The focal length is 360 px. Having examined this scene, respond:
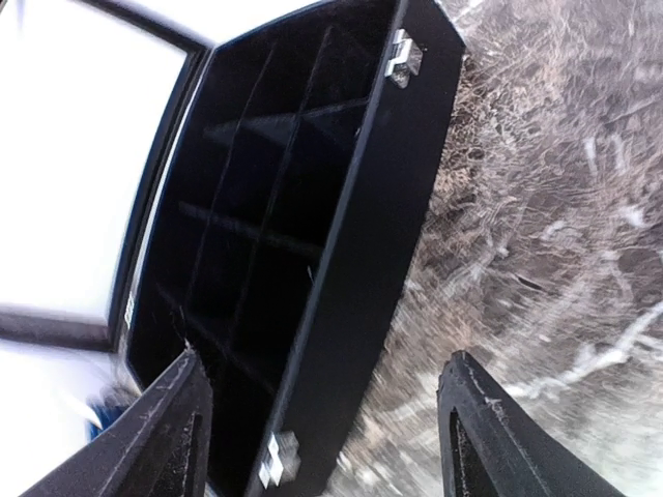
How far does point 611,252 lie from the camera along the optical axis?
5.42 inches

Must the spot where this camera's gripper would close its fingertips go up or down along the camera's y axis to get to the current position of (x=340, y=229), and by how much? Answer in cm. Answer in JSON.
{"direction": "up", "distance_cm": 3.9}

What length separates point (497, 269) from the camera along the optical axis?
0.589 ft

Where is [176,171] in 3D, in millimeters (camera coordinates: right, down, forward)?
(-143, -77, 325)

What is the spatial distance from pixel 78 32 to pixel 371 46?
0.945ft

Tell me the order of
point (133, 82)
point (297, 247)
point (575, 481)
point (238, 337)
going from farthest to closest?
1. point (133, 82)
2. point (238, 337)
3. point (297, 247)
4. point (575, 481)

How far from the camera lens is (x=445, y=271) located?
0.201 m

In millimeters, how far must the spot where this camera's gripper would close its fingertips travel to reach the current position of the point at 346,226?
92

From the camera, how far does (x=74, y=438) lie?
0.470 meters

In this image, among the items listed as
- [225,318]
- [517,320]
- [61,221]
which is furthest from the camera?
[61,221]

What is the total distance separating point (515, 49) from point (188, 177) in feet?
1.001

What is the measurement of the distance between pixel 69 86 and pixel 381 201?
35.5cm

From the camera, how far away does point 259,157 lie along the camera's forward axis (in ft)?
0.904

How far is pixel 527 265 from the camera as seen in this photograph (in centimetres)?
16.8

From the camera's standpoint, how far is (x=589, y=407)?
129mm

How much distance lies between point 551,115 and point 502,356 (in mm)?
142

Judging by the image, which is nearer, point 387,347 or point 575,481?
point 575,481

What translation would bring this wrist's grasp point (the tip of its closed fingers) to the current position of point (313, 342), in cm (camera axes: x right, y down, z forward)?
(-0.5, 1.4, 8.5)

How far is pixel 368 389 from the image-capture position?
0.714 feet

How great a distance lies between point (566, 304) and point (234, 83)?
0.344 meters

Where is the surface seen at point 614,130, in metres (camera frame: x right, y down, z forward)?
(0.162, -0.065, 0.142)

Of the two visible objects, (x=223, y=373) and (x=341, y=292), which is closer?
(x=341, y=292)

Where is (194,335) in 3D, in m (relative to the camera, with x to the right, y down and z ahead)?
(-0.103, 0.070, 0.271)

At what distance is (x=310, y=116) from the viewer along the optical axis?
0.730 ft

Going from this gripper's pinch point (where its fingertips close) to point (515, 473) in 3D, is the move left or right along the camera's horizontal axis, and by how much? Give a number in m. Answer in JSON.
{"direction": "right", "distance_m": 0.032}

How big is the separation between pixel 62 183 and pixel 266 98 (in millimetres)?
283

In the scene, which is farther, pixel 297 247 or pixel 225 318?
pixel 225 318
